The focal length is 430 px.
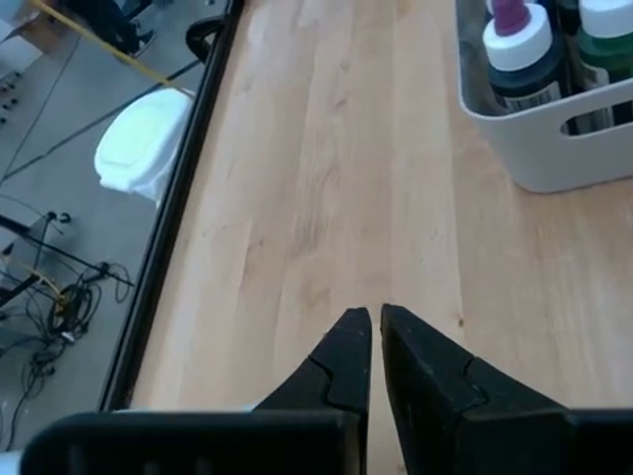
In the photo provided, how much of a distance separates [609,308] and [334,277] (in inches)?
6.90

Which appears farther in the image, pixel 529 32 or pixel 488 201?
pixel 488 201

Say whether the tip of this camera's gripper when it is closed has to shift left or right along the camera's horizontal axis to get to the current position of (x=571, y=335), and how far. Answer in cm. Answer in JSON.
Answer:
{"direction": "right", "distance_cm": 11.6}

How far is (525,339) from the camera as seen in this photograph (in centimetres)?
22.4

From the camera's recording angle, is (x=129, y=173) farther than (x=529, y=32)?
Yes

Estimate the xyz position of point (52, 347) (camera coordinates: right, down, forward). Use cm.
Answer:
(-136.4, 56.9, 222.6)

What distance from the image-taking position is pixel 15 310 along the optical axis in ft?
8.768

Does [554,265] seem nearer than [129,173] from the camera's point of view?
Yes

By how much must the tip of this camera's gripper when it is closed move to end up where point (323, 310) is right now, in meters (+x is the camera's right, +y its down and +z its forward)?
(-0.008, 0.033, 0.203)

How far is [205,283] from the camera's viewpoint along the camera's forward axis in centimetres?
40.9

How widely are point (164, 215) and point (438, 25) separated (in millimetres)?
343

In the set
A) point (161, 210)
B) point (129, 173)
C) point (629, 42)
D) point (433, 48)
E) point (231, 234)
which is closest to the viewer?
point (629, 42)

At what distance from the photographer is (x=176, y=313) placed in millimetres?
414

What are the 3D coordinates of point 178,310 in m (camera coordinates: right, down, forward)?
(-0.132, 0.070, 0.414)

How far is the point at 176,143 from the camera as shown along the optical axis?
1.212 metres

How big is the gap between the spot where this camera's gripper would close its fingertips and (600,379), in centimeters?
15.8

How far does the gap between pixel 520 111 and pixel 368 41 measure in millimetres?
276

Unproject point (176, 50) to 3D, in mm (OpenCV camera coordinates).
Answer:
(-1032, -1373, 3178)

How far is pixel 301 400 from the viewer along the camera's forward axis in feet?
0.198

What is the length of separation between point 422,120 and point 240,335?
22.8 centimetres

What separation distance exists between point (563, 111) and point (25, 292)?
3179 mm

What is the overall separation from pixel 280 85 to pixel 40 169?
13.061 feet

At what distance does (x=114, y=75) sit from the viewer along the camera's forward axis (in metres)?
3.766

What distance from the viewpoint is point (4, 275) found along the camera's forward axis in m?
2.826

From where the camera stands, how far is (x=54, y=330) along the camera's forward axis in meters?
2.296

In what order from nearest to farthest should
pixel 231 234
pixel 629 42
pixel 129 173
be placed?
pixel 629 42 → pixel 231 234 → pixel 129 173

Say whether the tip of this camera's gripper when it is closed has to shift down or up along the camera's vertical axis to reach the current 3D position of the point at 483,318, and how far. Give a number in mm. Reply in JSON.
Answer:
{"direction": "down", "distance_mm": 26}
